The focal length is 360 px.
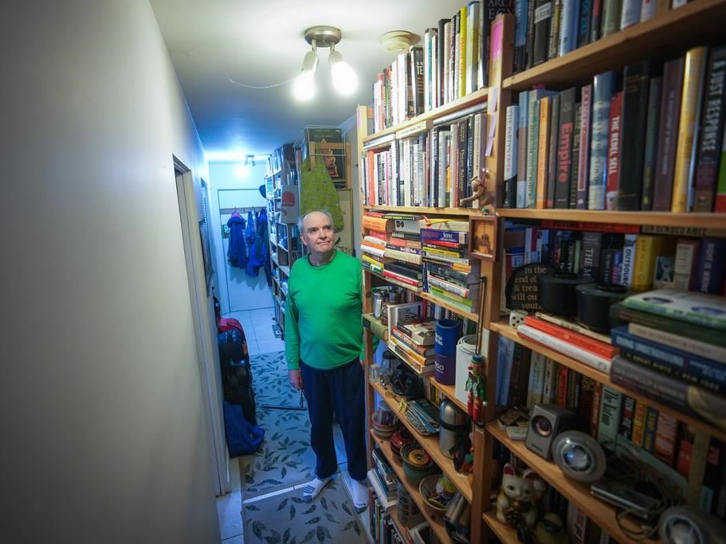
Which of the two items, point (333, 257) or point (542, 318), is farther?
point (333, 257)

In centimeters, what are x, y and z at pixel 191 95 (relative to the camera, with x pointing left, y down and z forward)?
(111, -114, 224)

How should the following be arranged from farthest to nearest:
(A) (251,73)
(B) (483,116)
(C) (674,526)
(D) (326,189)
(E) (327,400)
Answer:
(D) (326,189), (E) (327,400), (A) (251,73), (B) (483,116), (C) (674,526)

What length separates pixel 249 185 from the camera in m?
6.22

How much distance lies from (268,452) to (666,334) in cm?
282

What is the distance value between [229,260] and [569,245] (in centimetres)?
590

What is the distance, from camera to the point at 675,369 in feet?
2.10

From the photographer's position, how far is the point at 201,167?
375 centimetres

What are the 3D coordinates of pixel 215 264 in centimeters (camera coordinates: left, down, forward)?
(230, -12, 540)

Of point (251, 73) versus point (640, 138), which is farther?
point (251, 73)

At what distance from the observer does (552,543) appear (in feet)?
3.17

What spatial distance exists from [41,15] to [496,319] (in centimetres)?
112

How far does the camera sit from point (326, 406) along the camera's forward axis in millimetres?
2309

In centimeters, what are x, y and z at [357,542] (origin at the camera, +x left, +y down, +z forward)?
(4, 157, 206)

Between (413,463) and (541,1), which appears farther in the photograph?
(413,463)

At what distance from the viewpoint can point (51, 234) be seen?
18.0 inches

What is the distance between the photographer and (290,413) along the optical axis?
3252mm

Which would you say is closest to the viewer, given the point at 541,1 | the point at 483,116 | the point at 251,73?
the point at 541,1

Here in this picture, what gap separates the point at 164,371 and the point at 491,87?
122 centimetres

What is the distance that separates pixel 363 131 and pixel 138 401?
1.46 meters

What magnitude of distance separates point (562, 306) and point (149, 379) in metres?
1.03

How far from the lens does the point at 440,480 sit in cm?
143

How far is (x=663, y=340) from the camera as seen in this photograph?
66 centimetres
